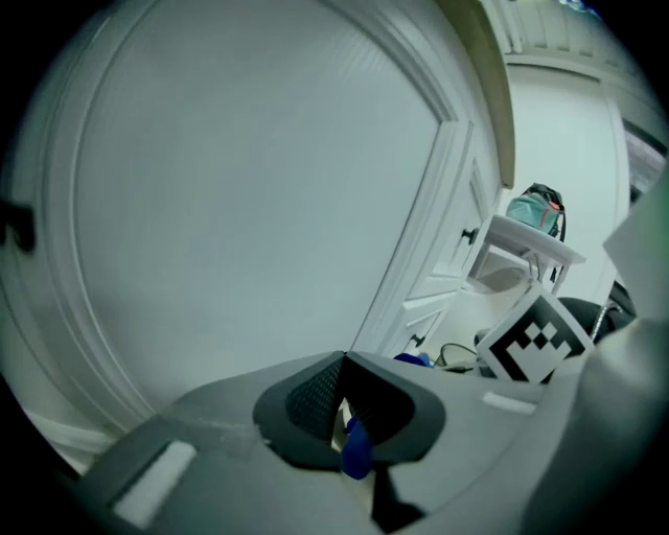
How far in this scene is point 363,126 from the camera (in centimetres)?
6.4

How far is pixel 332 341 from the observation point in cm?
13.9

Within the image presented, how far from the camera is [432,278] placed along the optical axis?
0.639 feet

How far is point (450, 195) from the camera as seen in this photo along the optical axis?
0.130 metres

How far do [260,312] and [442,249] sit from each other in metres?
0.214

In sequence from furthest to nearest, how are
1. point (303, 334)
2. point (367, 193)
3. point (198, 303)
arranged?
point (303, 334)
point (367, 193)
point (198, 303)

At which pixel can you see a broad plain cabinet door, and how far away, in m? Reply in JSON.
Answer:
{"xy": [251, 188], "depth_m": 0.054}

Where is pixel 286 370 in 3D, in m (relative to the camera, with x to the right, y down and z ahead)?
(-0.028, 0.053, 0.074)

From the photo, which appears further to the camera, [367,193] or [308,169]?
[367,193]

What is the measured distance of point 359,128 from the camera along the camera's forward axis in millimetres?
64

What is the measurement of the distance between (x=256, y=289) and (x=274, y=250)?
2.3 centimetres

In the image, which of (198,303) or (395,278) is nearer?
(198,303)

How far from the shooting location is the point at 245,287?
2.83 inches

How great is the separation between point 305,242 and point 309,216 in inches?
0.53

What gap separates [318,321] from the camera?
11.3 cm

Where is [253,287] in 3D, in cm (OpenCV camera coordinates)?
(-4.4, 0.8, 7.4)

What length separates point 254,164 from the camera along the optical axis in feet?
0.166

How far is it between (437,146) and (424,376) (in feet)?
0.528
